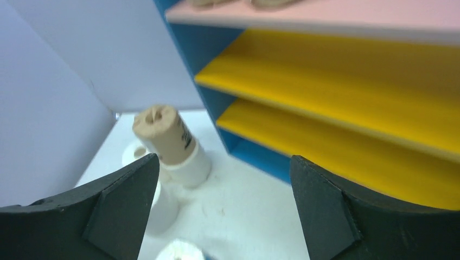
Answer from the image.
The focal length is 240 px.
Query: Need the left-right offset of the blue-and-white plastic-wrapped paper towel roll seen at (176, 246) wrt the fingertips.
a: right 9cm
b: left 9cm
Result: b
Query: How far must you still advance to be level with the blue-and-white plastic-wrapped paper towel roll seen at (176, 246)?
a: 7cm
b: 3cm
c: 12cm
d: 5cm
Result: b
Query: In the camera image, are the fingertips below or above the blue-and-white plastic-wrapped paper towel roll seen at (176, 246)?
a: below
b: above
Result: b
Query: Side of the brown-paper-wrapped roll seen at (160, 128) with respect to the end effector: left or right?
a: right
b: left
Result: b
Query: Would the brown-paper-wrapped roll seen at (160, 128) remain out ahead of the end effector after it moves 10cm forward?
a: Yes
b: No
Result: a
